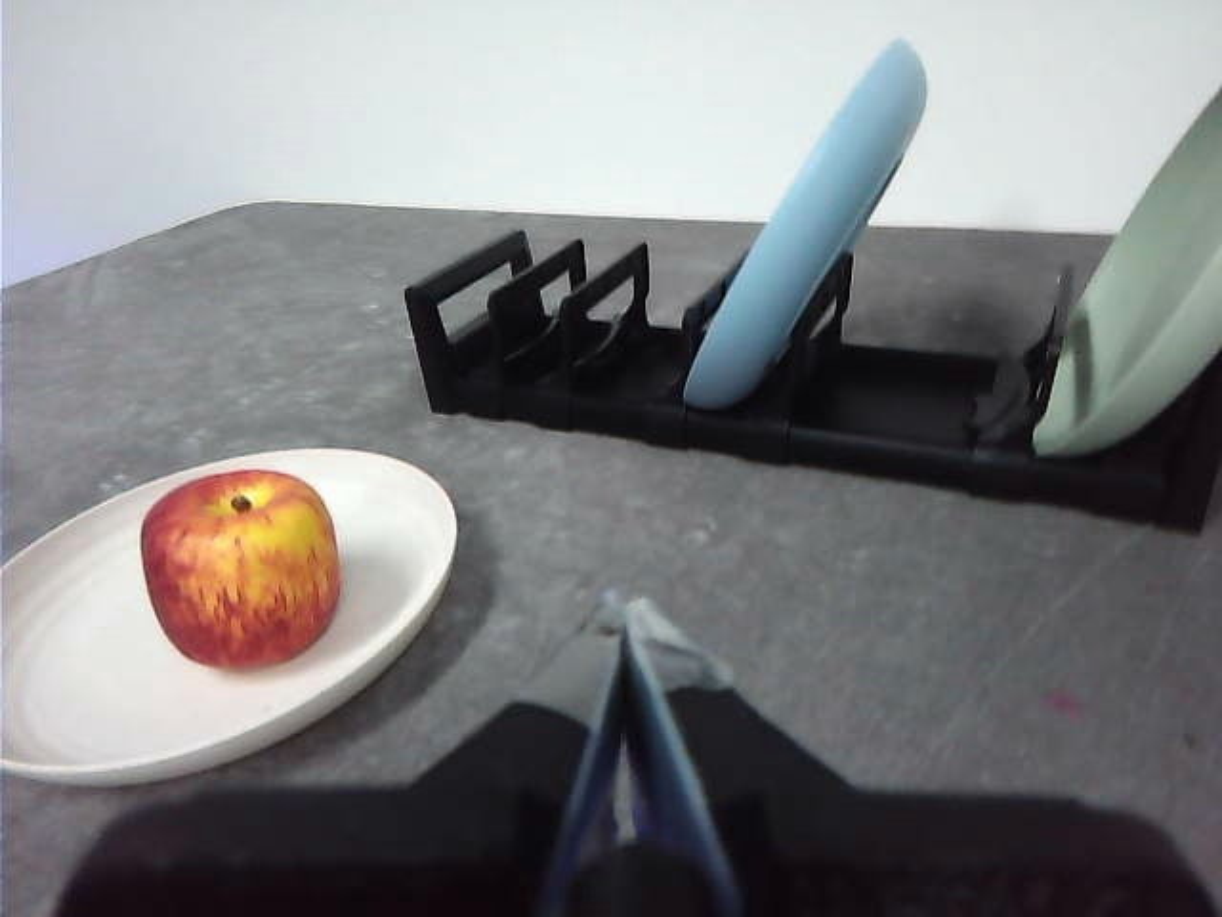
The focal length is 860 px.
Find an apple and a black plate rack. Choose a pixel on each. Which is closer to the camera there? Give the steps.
Apple: at (239, 554), depth ≈ 30.6 cm
Black plate rack: at (940, 419), depth ≈ 45.4 cm
Comparison: 30.6 < 45.4
Closer: apple
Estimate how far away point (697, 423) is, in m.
0.449
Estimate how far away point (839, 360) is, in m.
0.506
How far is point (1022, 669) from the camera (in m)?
0.309
